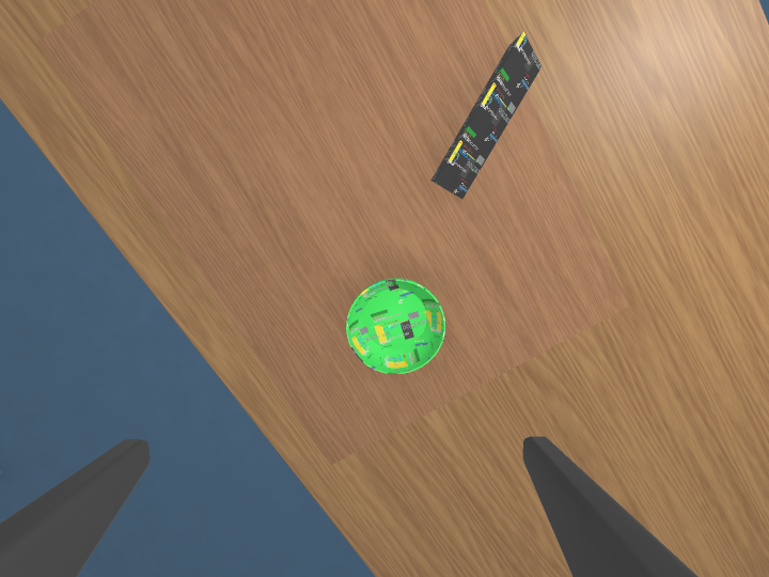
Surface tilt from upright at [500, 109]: 39 deg
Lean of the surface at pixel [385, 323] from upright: 90 deg
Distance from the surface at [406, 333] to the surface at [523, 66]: 26 cm
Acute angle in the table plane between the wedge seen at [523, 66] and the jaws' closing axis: 60 deg
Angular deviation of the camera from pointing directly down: 14 deg
